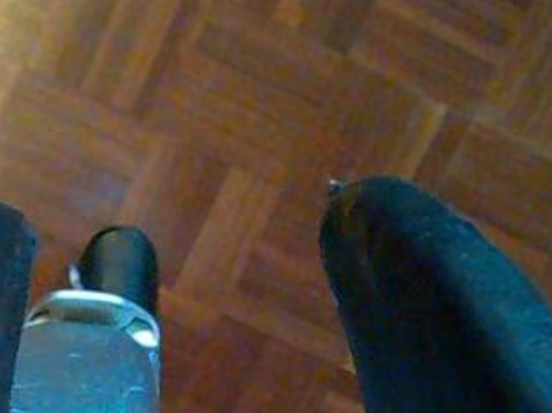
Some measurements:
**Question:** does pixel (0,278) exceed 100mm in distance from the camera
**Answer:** nope

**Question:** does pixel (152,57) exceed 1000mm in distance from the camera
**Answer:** nope

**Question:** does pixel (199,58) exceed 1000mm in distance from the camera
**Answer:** nope

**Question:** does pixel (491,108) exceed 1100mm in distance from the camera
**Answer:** nope

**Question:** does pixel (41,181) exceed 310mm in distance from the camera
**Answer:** yep

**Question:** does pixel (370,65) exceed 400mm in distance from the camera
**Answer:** yep

